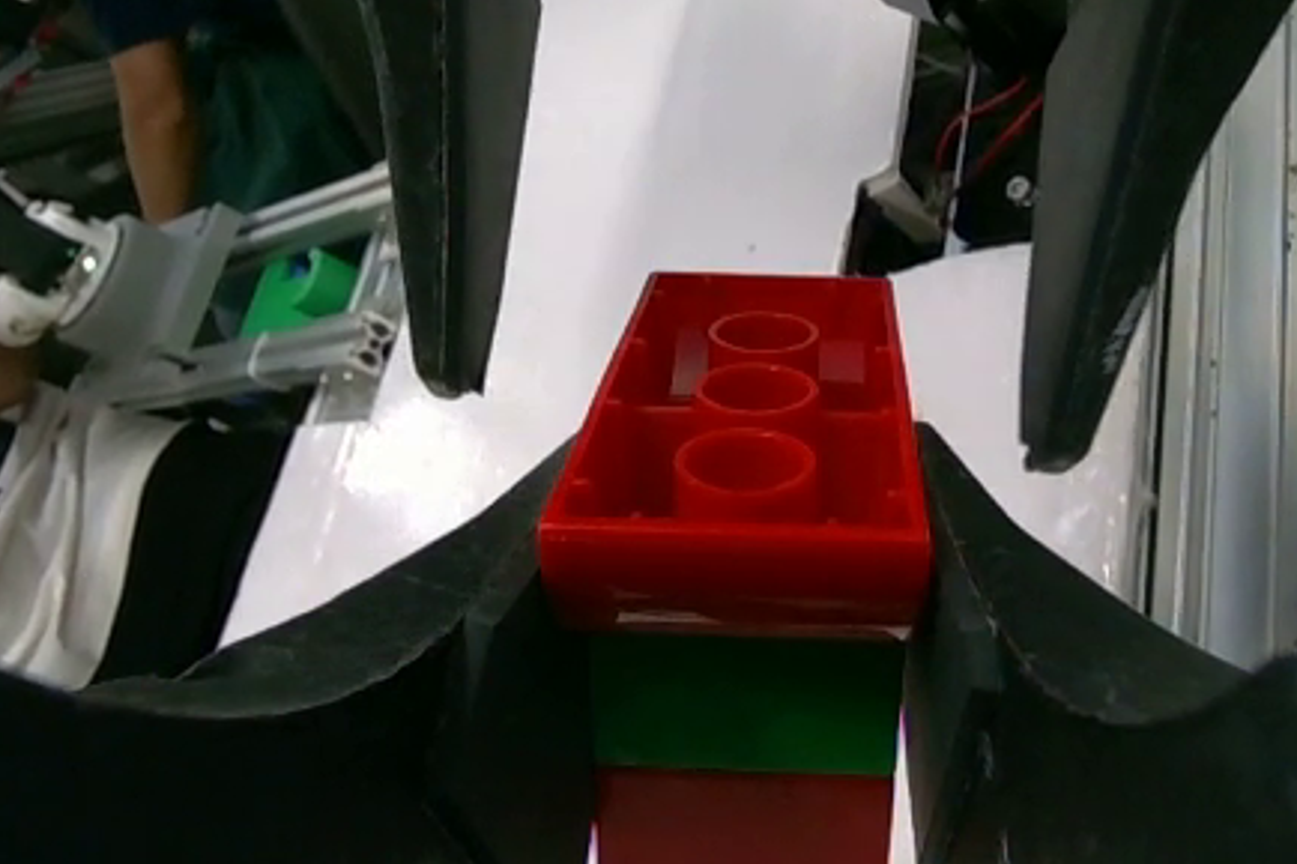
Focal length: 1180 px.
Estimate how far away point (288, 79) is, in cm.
158.7
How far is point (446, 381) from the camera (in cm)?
13.7
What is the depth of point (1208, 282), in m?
0.413
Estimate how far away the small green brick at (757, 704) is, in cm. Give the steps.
True span ≈ 2.9 cm
Endpoints: (594, 700), (898, 709)
Apparent span = √((898 − 594)² + (709 − 700)²) = 304 px
Distance = focal length × true span / apparent span = 1180 × 2.9 / 304 = 11.3 cm
